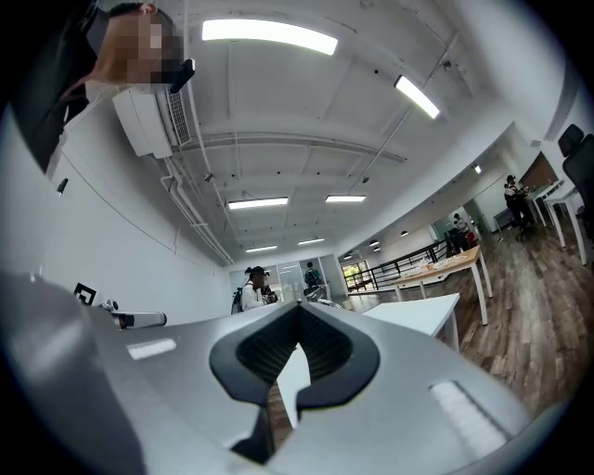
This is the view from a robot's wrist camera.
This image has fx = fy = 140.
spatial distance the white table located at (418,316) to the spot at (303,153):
3.17 m
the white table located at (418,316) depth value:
0.52 m
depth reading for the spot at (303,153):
2.77 m
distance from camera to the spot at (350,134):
2.34 m
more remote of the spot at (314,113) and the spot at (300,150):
the spot at (300,150)
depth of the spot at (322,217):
5.97 m
